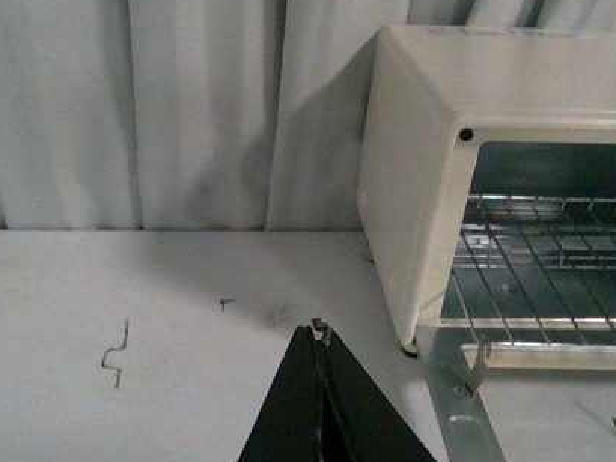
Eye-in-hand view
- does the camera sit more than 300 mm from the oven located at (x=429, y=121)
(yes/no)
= yes
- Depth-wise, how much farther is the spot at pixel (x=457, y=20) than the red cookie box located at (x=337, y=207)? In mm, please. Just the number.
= not in view
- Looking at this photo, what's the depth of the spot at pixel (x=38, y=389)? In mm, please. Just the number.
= 404
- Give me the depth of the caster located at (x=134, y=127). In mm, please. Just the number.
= not in the image
